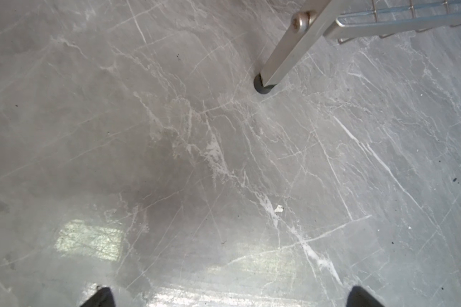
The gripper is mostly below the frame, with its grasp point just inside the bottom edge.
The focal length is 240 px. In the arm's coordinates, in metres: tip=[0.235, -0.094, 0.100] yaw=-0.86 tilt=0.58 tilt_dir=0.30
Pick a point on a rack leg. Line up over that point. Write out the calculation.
Rack leg: pixel (284, 61)
Going straight down, the gripper lands at: (199, 244)
Error right in the picture ~ 0.045 m
Error up in the picture ~ 0.114 m
Picture right, in the arm's axes = (cos(yaw), sin(yaw)) = (cos(-0.86), sin(-0.86)) = (0.652, -0.758)
Picture up, in the arm's axes = (-sin(yaw), cos(yaw)) = (0.758, 0.652)
Move = error right * picture right + error up * picture up = 0.045 * (0.652, -0.758) + 0.114 * (0.758, 0.652) = (0.116, 0.040) m
New position = tip + move = (0.235, -0.094) + (0.116, 0.040) = (0.351, -0.054) m
Length of the move = sqrt(0.116**2 + 0.040**2) = 0.123 m
Lined up already (within 0.02 m)? 0.123 >= 0.02, so no
